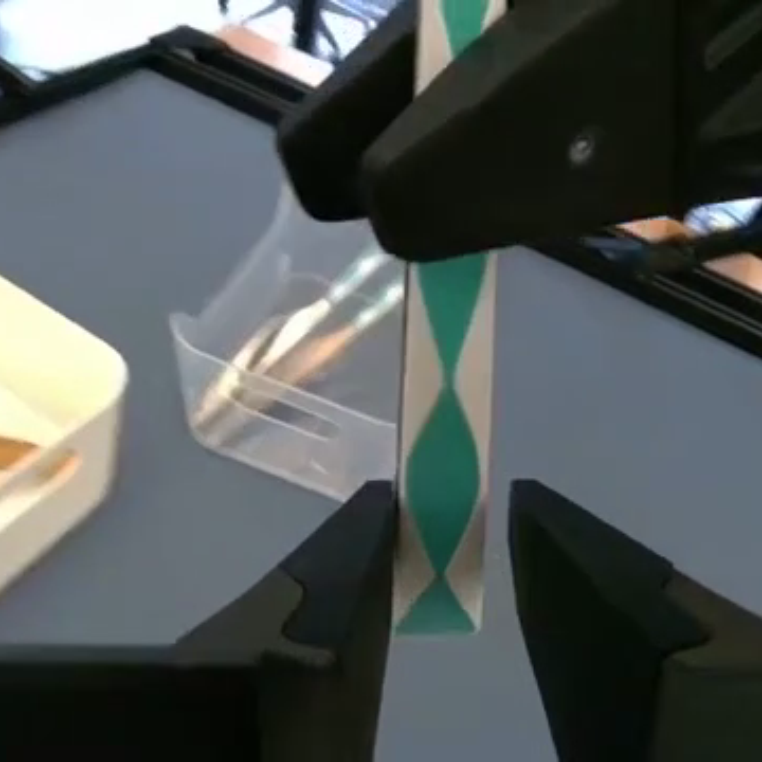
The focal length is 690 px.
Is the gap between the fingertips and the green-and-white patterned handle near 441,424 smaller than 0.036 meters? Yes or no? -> Yes
